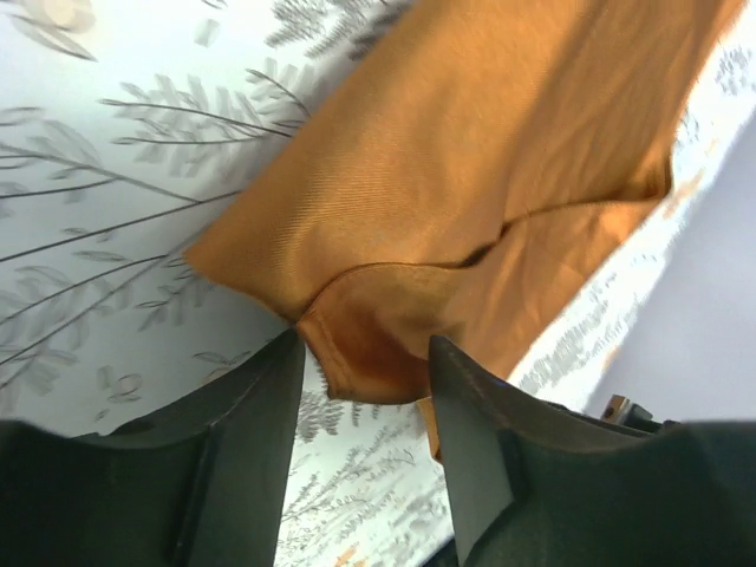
Query: How far away from the fingertips is the cloth @ 484,160? A rough figure will do.
Result: approximately 0.07 m
